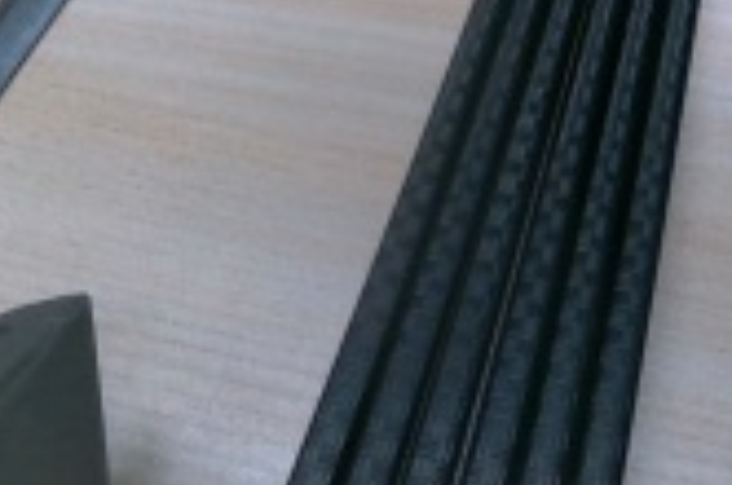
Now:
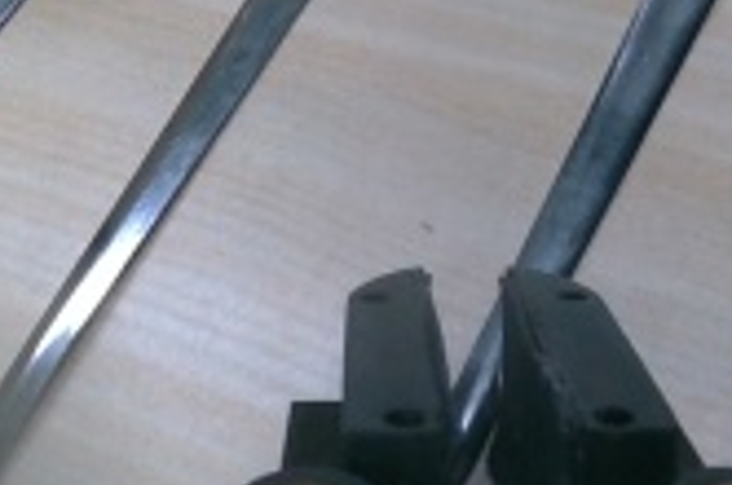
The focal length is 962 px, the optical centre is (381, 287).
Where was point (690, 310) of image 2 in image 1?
[114, 242]
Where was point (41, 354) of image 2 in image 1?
out of view
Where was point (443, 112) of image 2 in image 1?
out of view
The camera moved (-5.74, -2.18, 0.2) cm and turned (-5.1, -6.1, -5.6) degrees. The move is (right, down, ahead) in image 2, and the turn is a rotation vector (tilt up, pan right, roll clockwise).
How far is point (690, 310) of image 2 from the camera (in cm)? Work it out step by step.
Same point in image 1: (114, 242)
Lens distortion: small
Corrected for the turn = (114, 242) rotated by (5.1, 6.1, 5.6) degrees = (229, 137)
Shift in x = 229 − 690 = -461 px
Pixels from centre = 229 − 381 = -152 px
Depth = (focal length × move right − pixels from centre × move ahead) ÷ shift = (962 × (-5.74) − (-152) × 0.2) ÷ (-461) = (-5521.88 − (-30.4)) ÷ (-461) = -5491.48 ÷ (-461) = 11.9 cm
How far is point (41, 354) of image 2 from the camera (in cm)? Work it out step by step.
Same point in image 1: out of view, so can't triangulate
Estimated depth ≈ 12.1 cm
